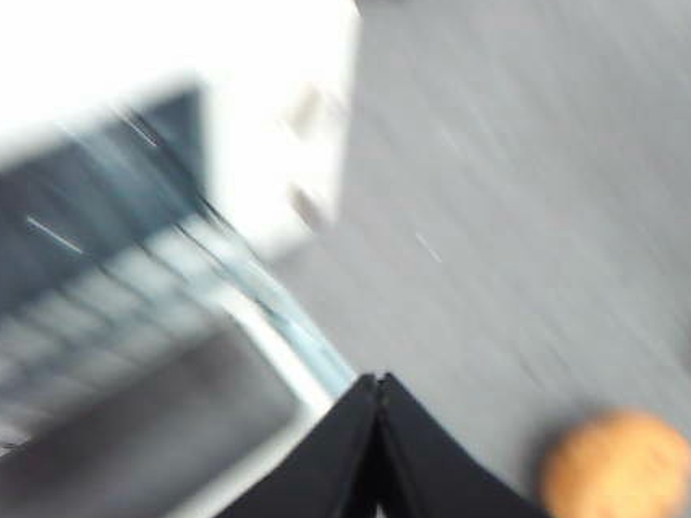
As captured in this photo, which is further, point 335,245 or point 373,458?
point 335,245

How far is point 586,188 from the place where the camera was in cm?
58.2

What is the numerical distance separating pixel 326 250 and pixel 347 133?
0.377ft

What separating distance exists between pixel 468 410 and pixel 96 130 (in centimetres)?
28.4

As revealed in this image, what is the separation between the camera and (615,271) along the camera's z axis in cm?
54.1

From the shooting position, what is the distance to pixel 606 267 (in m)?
0.541

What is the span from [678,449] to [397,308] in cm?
19.5

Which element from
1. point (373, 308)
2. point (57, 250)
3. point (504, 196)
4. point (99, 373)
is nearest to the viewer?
point (57, 250)

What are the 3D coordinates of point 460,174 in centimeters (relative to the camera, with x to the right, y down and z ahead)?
(9.1, -6.8, 57.8)

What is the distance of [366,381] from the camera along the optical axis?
0.423 feet

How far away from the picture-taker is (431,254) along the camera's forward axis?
534 mm

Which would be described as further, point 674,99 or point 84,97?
point 674,99

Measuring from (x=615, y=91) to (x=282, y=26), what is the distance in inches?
16.06

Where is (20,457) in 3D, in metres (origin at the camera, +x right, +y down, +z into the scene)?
(-0.186, 0.113, 0.432)

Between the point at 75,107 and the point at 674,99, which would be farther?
the point at 674,99

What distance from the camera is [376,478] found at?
0.112m

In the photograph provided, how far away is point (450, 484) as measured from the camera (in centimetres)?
8.9

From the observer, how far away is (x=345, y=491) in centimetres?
9.0

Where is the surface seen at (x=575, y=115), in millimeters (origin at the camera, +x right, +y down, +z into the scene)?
(198, -124, 626)

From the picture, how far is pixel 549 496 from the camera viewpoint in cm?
42.0

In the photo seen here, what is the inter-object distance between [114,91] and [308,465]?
258 millimetres

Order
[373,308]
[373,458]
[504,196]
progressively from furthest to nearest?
[504,196]
[373,308]
[373,458]

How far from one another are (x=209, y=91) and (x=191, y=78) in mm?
16
